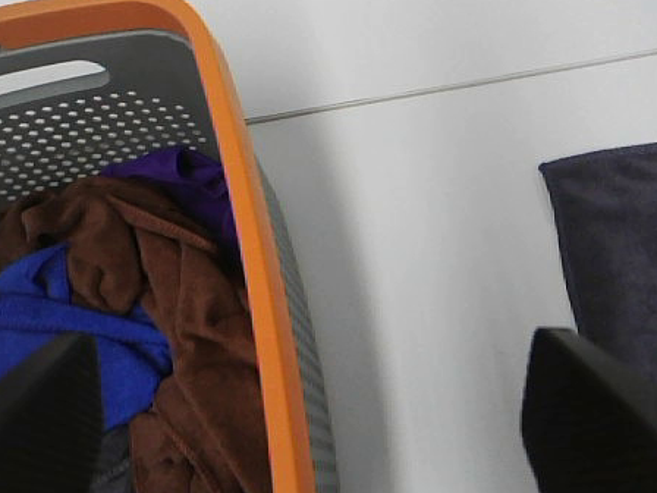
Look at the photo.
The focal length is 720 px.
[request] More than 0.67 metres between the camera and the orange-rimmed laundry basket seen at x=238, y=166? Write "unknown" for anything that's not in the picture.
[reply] no
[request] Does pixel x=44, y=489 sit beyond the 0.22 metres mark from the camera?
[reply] no
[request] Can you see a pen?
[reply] no
